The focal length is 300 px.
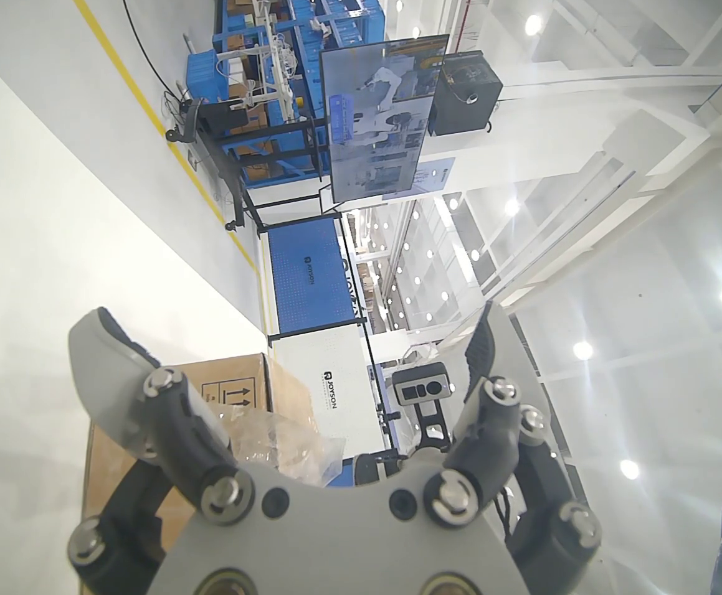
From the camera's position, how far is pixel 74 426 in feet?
0.72

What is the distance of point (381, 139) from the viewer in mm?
2404

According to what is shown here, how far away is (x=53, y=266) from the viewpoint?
0.740 feet

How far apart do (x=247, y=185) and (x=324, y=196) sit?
0.84 meters

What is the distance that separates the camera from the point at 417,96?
6.984 feet

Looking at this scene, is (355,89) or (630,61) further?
(630,61)

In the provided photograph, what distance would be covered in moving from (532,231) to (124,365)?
528.0cm

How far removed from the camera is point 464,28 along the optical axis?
403.3cm

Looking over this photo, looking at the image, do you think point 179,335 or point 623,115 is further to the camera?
point 623,115

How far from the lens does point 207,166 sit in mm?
2359

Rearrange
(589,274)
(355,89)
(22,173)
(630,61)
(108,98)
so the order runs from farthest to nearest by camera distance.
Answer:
(589,274)
(630,61)
(355,89)
(108,98)
(22,173)

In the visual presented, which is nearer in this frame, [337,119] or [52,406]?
[52,406]

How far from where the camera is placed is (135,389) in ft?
0.24

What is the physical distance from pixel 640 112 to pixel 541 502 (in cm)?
503.4

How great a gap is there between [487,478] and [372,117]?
2550 millimetres

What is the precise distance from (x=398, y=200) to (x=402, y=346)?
3049mm

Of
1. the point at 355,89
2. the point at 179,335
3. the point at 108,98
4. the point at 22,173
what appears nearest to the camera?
the point at 22,173

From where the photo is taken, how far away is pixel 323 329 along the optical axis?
3326mm

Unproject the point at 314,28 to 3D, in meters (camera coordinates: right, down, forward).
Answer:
(-0.520, -3.059, 3.187)

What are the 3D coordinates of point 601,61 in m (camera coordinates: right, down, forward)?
(2.712, -2.648, 3.197)

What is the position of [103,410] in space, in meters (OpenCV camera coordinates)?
(-0.067, 0.030, 0.071)

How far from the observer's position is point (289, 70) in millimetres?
2763

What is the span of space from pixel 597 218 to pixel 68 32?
521.7 cm
